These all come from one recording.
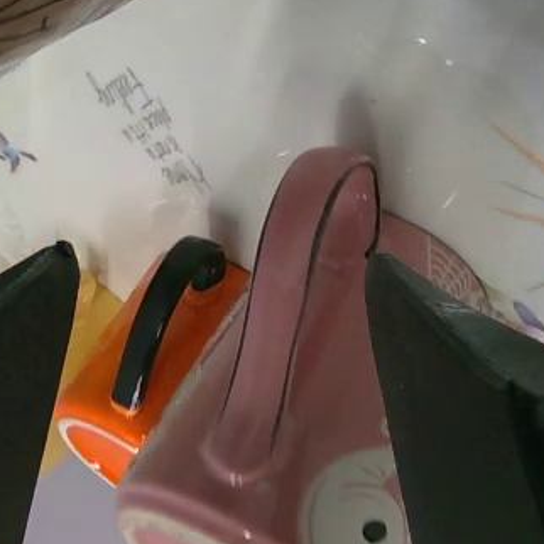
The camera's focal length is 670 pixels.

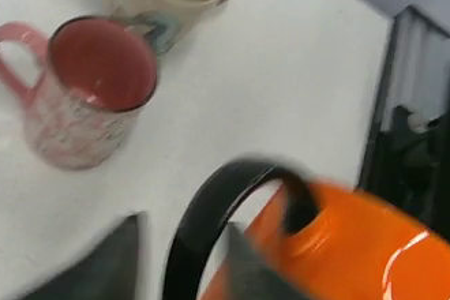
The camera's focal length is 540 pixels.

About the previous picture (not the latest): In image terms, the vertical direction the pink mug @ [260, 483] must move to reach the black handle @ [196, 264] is up.
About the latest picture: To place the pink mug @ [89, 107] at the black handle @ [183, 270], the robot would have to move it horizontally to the right in the image.
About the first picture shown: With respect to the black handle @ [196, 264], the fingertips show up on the right side of the frame.
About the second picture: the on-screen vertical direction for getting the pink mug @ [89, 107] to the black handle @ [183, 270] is down
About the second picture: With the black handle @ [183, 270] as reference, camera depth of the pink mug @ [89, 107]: farther.
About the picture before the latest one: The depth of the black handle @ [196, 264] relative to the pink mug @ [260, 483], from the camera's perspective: farther.
